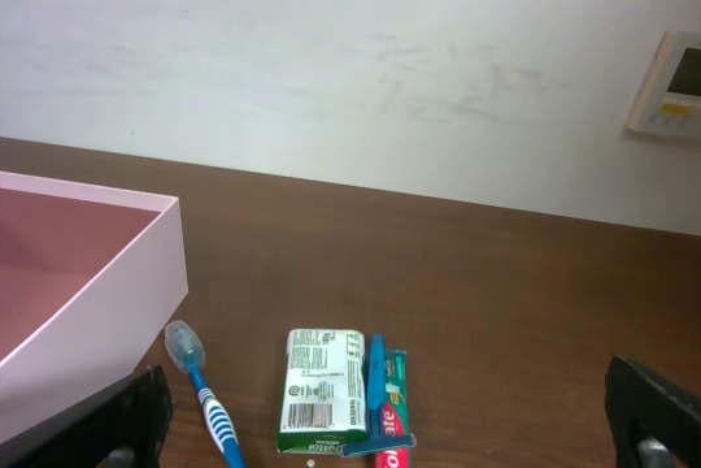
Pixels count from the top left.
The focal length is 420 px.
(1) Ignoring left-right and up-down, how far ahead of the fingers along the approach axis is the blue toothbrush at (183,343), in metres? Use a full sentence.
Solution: The fingertips would come level with the blue toothbrush at (183,343) after a forward move of 0.160 metres.
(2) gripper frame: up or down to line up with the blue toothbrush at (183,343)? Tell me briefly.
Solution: Move the gripper down.
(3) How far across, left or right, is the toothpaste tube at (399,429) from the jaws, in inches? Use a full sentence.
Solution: Relative to the jaws, the side-to-side position of the toothpaste tube at (399,429) is 0.6 inches to the right.
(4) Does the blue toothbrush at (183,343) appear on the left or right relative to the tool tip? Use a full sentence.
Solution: To grasp the blue toothbrush at (183,343), the jaws have to slide left.
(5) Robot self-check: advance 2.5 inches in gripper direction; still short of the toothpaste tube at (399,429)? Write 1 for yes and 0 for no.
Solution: 1
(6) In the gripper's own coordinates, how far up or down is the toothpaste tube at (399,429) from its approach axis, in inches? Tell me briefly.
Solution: Shift 5.5 inches down.
